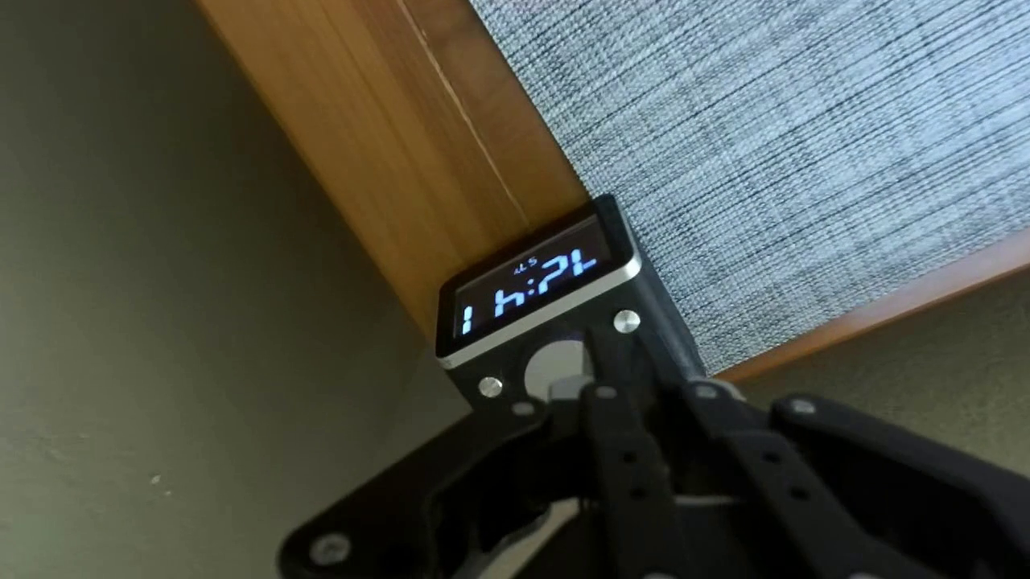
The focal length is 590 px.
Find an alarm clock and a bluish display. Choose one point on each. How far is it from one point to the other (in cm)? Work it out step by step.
Alarm clock: pixel (566, 288), depth ≈ 24.8 cm
Bluish display: pixel (531, 278), depth ≈ 26.8 cm
Offset across the image ≈ 1.5 cm
Depth offset = 26.8 - 24.8 = 2.0 cm
Distance = √(offset across the image² + depth offset²) = √(1.5² + 2.0²) = 2.5 cm
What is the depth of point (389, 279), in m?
0.315
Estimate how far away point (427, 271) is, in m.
0.310
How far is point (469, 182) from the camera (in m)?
0.289
